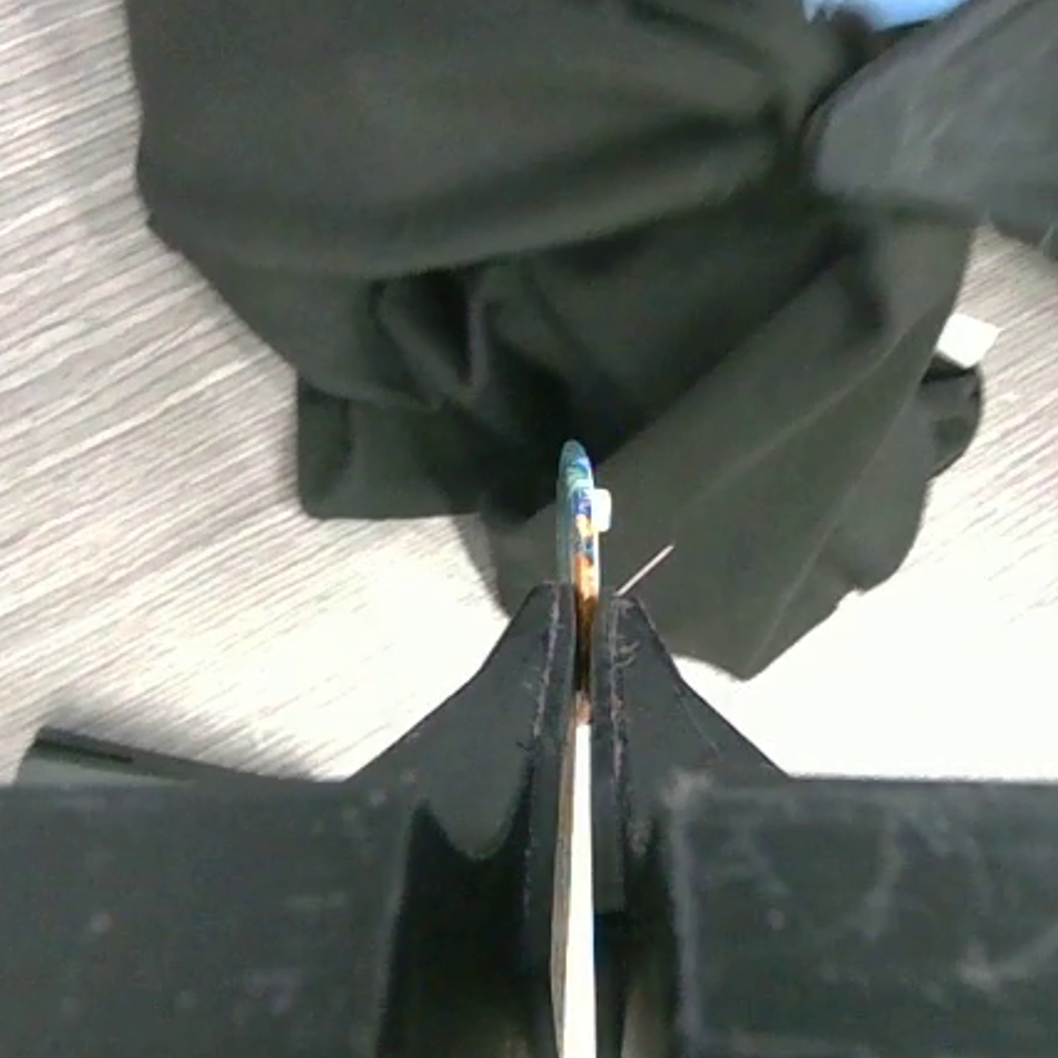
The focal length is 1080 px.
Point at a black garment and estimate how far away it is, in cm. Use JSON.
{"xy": [475, 182], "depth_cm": 21.0}
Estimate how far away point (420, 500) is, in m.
0.262
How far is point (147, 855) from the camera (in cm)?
3.3
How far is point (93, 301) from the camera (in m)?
0.248
